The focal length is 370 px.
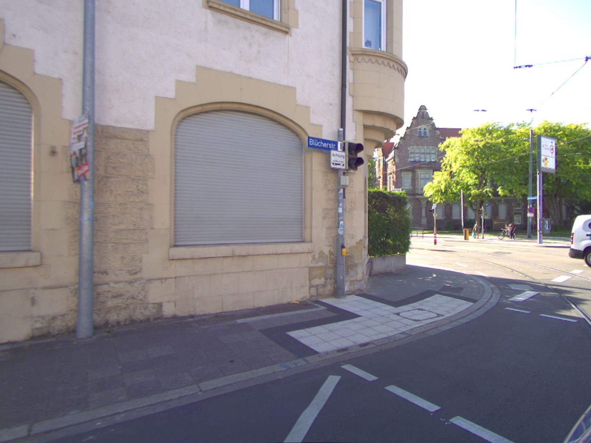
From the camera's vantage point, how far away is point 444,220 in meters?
55.3

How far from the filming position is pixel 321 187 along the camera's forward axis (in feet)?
24.1

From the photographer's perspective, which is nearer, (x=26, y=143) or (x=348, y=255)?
(x=26, y=143)

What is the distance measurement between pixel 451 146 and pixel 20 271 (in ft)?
137

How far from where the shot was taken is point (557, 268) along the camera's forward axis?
1174 cm

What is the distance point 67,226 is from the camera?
206 inches

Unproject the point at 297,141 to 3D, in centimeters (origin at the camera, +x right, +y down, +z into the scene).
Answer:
(4, -154, 727)

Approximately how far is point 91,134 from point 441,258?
1415cm

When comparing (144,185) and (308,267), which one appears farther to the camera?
(308,267)

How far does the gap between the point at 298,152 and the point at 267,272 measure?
2.37 m

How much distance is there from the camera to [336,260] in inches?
294

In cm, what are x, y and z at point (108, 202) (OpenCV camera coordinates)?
(-269, -26, 544)

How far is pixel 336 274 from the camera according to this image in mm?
7480

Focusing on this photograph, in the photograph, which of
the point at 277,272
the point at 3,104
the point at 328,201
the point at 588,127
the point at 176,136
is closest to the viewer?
the point at 3,104

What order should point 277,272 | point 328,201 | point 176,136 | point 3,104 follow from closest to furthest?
point 3,104 < point 176,136 < point 277,272 < point 328,201

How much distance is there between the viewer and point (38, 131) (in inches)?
201

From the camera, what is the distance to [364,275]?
786 cm

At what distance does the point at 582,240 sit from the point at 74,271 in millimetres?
14943

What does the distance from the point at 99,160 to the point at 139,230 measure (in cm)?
111

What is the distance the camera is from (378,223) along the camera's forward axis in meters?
10.3

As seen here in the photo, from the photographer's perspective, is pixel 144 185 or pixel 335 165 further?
pixel 335 165

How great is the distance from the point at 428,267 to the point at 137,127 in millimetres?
9568

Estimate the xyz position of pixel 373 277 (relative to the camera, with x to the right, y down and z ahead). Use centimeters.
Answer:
(209, 142, 965)
